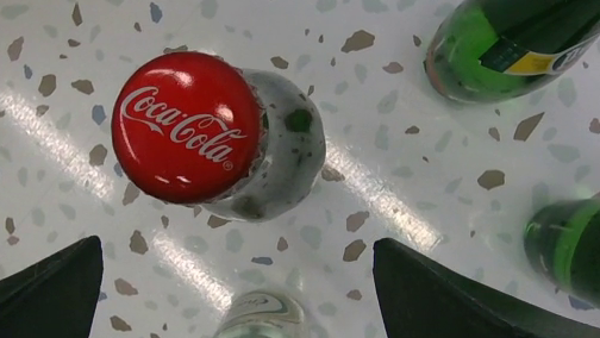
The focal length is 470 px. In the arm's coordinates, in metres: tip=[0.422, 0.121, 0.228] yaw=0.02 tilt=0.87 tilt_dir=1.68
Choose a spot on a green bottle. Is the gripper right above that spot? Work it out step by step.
Green bottle: pixel (529, 24)
Spot straight below the gripper: (268, 212)
Offset right in the image: about 0.128 m
Offset up in the image: about 0.095 m
Image right, in the arm's axes = (cos(yaw), sin(yaw)) = (cos(0.02), sin(0.02)) = (1.000, 0.020)
Image up, in the arm's axes = (-sin(yaw), cos(yaw)) = (-0.020, 1.000)
Move = offset right * image right + offset up * image up = 0.128 * (1.000, 0.020) + 0.095 * (-0.020, 1.000) = (0.126, 0.098) m
New position = tip + move = (0.422, 0.121) + (0.126, 0.098) = (0.548, 0.219) m
Length of the move = sqrt(0.126^2 + 0.098^2) = 0.160 m
Lined up (within 0.02 m)? 0.160 >= 0.02, so no
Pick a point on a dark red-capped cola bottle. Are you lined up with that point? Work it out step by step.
Dark red-capped cola bottle: pixel (213, 135)
Spot straight below the gripper: (268, 212)
Offset right in the image: about 0.005 m (as if seen from straight overhead; perspective puts the point's pixel left of the landing spot)
Offset up in the image: about 0.029 m
Image right, in the arm's axes = (cos(yaw), sin(yaw)) = (cos(0.02), sin(0.02)) = (1.000, 0.020)
Image up, in the arm's axes = (-sin(yaw), cos(yaw)) = (-0.020, 1.000)
Move = offset right * image right + offset up * image up = 0.005 * (1.000, 0.020) + 0.029 * (-0.020, 1.000) = (0.004, 0.029) m
New position = tip + move = (0.422, 0.121) + (0.004, 0.029) = (0.426, 0.150) m
Length of the move = sqrt(0.004^2 + 0.029^2) = 0.029 m
Lined up (within 0.02 m)? 0.029 >= 0.02, so no
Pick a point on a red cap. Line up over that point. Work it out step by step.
Red cap: pixel (187, 126)
Spot straight below the gripper: (268, 212)
Offset right in the image: about 0.001 m
Offset up in the image: about 0.030 m
Image right, in the arm's axes = (cos(yaw), sin(yaw)) = (cos(0.02), sin(0.02)) = (1.000, 0.020)
Image up, in the arm's axes = (-sin(yaw), cos(yaw)) = (-0.020, 1.000)
Move = offset right * image right + offset up * image up = 0.001 * (1.000, 0.020) + 0.030 * (-0.020, 1.000) = (0.000, 0.030) m
New position = tip + move = (0.422, 0.121) + (0.000, 0.030) = (0.422, 0.151) m
Length of the move = sqrt(0.000^2 + 0.030^2) = 0.030 m
Lined up before moving (within 0.02 m)? 0.030 >= 0.02, so no
